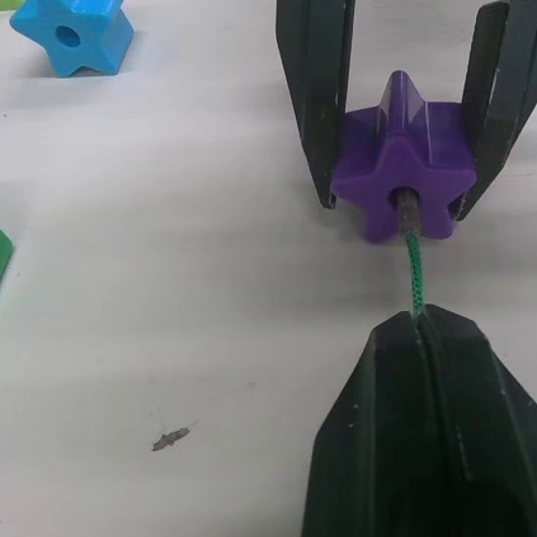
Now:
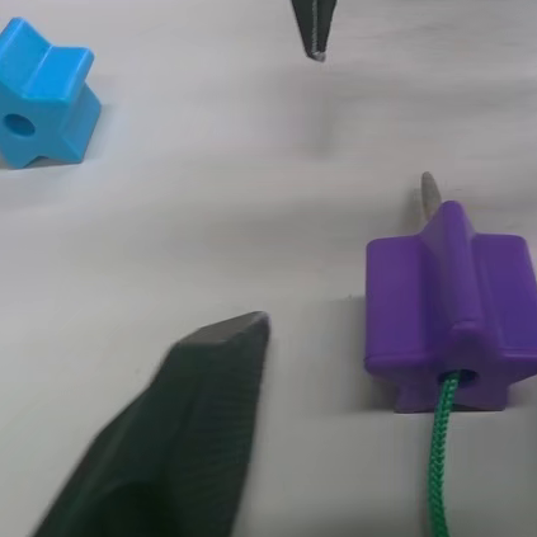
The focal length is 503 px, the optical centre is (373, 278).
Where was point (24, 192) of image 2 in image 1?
[69, 94]
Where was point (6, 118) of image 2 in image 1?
[58, 30]
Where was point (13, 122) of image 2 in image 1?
[63, 34]
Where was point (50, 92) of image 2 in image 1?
[94, 8]
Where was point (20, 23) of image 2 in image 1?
out of view
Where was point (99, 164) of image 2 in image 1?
[132, 75]
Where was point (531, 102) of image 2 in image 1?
hidden
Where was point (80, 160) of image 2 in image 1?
[116, 72]
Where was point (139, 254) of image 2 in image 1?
[162, 140]
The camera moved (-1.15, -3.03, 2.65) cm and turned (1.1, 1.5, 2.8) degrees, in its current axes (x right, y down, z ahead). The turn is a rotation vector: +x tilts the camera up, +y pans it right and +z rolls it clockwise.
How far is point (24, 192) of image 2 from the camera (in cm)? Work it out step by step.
Same point in image 1: (69, 94)
Lens distortion: too large to triangulate
Estimated depth ≈ 14.4 cm
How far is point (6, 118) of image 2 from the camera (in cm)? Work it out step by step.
Same point in image 1: (58, 30)
Lens distortion: too large to triangulate
Estimated depth ≈ 14.0 cm
